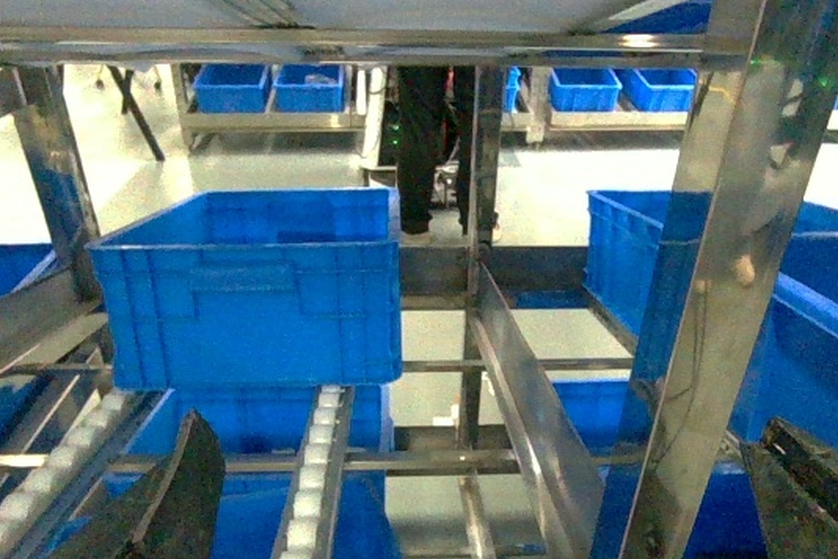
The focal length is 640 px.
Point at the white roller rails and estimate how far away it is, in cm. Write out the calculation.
Pixel: (309, 481)
Opposite edges: (291, 487), (339, 499)
Apparent size = sqrt((339 - 291)^2 + (499 - 487)^2) = 49 px
Physical size: about 4.2 cm
Distance = focal length * physical size / apparent size = 640 * 4.2 / 49 = 54.9 cm
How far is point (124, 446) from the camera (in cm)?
66.4
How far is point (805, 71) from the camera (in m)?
0.23
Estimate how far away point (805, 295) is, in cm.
47.6
